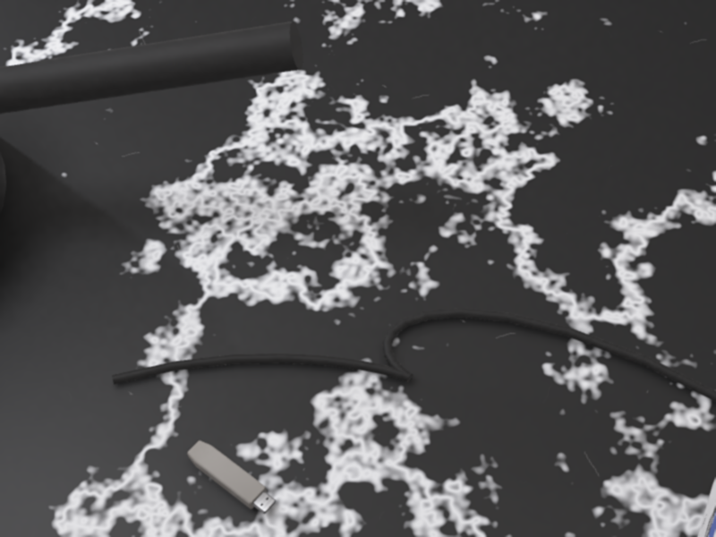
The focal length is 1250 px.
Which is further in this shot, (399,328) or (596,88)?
(596,88)

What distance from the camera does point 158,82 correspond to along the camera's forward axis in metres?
0.57

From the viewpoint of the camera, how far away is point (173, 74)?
56.7 cm

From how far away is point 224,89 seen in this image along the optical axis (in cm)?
71.0

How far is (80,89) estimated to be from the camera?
0.58m

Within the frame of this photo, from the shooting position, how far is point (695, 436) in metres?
0.57

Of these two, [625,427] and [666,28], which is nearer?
[625,427]

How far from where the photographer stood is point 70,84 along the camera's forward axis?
0.58 metres

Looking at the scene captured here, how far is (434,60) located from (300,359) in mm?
214

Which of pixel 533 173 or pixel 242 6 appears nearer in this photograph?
pixel 533 173

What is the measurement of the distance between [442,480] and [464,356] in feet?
0.22

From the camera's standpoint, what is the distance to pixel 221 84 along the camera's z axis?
712mm

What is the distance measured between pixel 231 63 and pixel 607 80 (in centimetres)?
24.2

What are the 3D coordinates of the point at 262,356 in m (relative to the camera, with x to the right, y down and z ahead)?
(-0.046, 0.042, 0.598)

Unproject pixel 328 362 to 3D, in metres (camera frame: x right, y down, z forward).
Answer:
(-0.014, 0.045, 0.595)

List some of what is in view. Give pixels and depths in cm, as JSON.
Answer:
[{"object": "plug", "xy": [231, 476], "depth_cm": 55.9}]

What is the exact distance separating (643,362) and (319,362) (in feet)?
0.51

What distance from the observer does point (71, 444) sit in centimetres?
58.0
